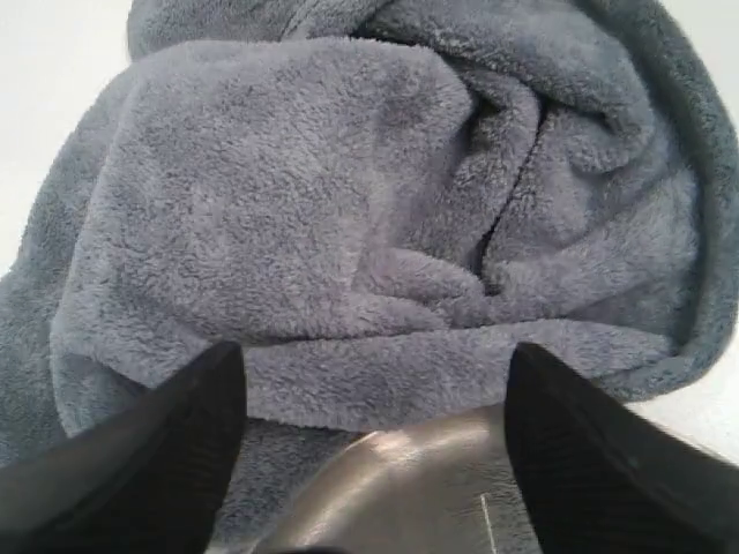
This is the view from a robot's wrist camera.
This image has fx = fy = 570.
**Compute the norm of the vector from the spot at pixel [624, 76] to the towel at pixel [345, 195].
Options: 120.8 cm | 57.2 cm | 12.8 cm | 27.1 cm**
12.8 cm

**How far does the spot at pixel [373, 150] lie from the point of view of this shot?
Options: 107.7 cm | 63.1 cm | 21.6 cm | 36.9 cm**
21.6 cm

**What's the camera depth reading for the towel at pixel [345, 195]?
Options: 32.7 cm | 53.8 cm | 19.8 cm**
19.8 cm

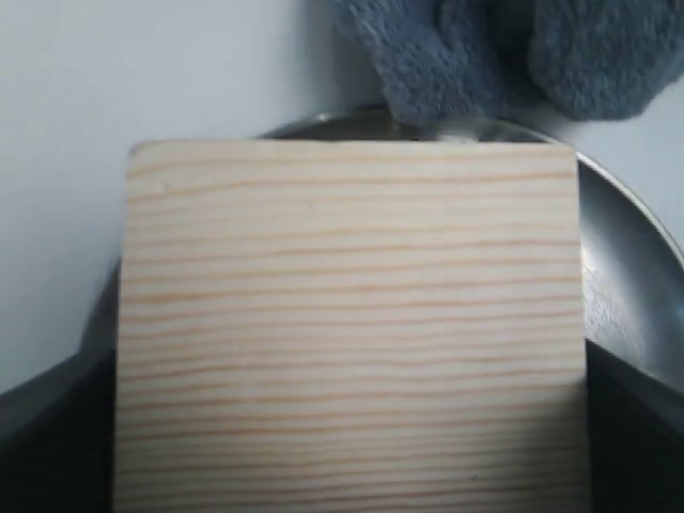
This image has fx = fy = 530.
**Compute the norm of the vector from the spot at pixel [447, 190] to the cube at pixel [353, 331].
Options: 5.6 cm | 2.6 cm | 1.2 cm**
2.6 cm

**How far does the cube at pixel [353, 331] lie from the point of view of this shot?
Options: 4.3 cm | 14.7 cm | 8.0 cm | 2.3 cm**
8.0 cm

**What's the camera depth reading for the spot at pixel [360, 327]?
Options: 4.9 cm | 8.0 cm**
8.0 cm

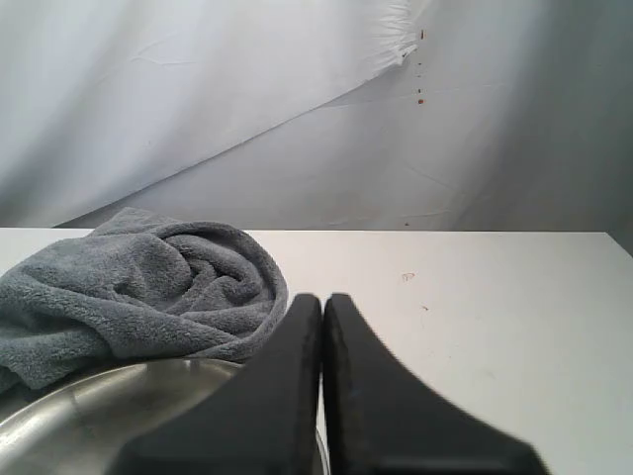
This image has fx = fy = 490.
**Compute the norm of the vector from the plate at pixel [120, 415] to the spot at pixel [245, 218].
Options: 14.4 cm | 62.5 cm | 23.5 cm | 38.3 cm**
62.5 cm

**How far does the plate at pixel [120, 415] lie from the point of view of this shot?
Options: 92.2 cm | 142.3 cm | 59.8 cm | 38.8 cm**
38.8 cm

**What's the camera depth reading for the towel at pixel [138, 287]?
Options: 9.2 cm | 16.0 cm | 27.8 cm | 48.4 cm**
48.4 cm

